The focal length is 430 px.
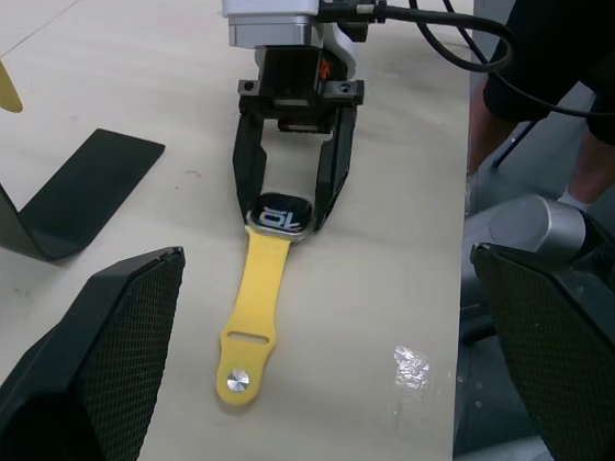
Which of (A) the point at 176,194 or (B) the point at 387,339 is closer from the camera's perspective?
(B) the point at 387,339

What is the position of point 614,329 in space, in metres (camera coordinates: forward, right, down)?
(0.065, 0.046, 0.015)

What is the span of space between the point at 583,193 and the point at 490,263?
1.074 metres

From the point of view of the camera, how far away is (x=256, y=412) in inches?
7.91

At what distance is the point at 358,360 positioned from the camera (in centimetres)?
22.0

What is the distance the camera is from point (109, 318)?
0.065 meters

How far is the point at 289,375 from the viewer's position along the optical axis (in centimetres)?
21.2

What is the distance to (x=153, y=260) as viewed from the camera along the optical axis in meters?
0.086

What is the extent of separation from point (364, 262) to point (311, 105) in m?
0.099

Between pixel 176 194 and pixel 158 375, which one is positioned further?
pixel 176 194

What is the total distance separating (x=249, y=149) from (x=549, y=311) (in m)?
0.217

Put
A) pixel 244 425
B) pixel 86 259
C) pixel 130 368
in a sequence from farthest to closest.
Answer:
pixel 86 259 > pixel 244 425 > pixel 130 368

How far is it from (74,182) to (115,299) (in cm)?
25.0

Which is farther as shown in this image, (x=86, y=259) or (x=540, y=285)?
(x=86, y=259)

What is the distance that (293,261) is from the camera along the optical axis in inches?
10.00

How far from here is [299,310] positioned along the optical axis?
0.769 feet

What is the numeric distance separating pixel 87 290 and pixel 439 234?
9.28 inches

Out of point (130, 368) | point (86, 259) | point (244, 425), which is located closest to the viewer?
point (130, 368)

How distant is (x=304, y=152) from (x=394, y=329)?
0.478ft

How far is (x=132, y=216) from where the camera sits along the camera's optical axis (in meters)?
0.271

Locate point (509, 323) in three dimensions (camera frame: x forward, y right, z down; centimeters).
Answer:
(8.8, 4.0, 1.9)

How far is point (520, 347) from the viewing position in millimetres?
86

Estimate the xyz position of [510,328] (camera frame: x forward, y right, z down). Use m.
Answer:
(0.088, 0.041, 0.020)
